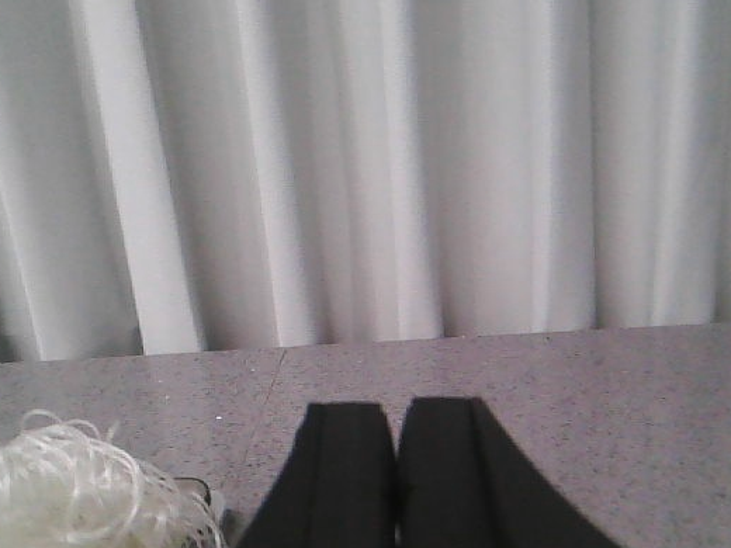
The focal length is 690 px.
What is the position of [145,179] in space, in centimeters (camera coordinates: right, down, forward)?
(-21.6, -9.3, 68.6)

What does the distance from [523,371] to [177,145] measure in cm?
40.4

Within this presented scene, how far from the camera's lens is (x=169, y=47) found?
0.672 metres

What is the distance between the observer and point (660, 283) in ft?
2.338

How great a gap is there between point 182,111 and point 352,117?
0.553 feet

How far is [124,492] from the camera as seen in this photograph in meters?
0.352

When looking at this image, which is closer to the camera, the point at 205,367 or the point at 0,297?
the point at 205,367

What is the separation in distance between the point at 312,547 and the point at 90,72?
70.7cm

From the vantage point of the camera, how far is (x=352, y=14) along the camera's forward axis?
65.4 cm

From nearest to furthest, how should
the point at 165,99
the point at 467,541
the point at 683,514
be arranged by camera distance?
the point at 467,541 → the point at 683,514 → the point at 165,99

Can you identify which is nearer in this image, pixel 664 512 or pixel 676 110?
pixel 664 512

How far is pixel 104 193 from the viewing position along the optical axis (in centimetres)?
73.8

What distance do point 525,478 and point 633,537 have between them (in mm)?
401

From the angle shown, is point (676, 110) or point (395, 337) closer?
point (676, 110)

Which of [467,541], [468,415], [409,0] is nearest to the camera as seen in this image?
[467,541]

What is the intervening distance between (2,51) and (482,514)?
71.4 centimetres

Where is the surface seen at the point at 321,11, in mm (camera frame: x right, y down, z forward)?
(-42, -249, 658)

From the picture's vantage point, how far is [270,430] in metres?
0.581

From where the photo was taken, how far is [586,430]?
1.785ft

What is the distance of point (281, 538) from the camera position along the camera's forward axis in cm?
7.6

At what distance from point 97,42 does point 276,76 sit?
16.7 cm

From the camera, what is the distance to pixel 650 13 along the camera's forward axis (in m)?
0.627

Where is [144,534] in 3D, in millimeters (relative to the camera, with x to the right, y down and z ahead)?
(-111, 131, 355)
